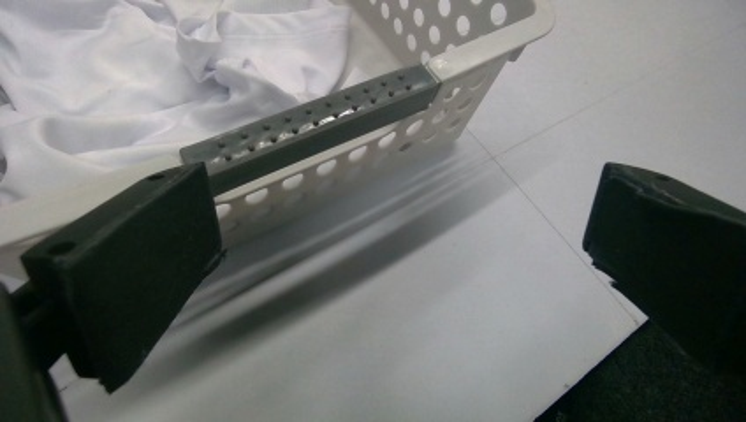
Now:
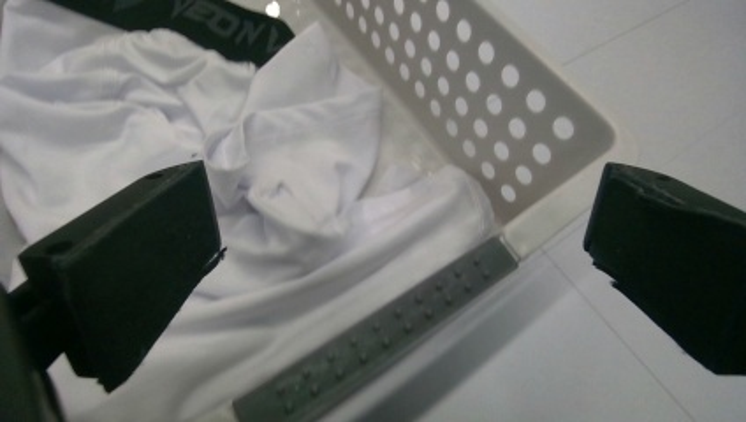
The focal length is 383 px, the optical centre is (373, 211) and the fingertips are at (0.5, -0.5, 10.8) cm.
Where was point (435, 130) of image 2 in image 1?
[397, 49]
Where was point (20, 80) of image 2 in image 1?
out of view
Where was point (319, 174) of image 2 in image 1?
[288, 73]
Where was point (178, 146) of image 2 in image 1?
[156, 36]
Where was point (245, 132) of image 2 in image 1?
[218, 23]
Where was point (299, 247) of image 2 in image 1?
[257, 96]
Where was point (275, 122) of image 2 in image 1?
[248, 24]
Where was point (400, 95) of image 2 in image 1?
[368, 22]
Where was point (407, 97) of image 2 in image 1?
[375, 23]
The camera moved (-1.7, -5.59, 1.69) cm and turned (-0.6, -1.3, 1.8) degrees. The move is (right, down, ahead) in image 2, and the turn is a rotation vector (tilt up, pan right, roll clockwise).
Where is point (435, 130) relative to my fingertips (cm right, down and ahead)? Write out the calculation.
Match in image 1: (397, 49)
Lens distortion: small
Corrected for the turn = (397, 49) rotated by (0.6, 1.3, -1.8) degrees = (401, 43)
Parallax in y = 43 - 130 = -87 px
Pixels from centre = 43 - 211 = -168 px
Depth = (focal length × move down - pixels from centre × move ahead) / parallax = (383 × (-5.59) - (-168) × 1.69) / (-87) = (-2140.97 - (-283.92)) / (-87) = -1857.05 / (-87) = 21.3 cm
Right of the camera = (x - centre x) × depth / focal length = (435 - 373) × 21.3 / 383 = 3.4 cm
Down from the camera = (y - centre y) × depth / focal length = (130 - 211) × 21.3 / 383 = -4.5 cm
Offset = (right, down, depth) - fingertips = (3.4, -4.5, 21.3) - (0.5, -0.5, 10.8) = (2.9, -4.0, 10.5) cm
Between the fingers? no
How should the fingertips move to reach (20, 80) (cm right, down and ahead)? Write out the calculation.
Match in image 1: out of view, so can't triangulate
Estimated depth ≈ 16.2 cm
Right of the camera ≈ -15.1 cm
Down from the camera ≈ -5.6 cm
Offset = (right, down, depth) - fingertips = (-15.1, -5.6, 16.2) - (0.5, -0.5, 10.8) = (-15.6, -5.1, 5.4) cm
Between the fingers? no
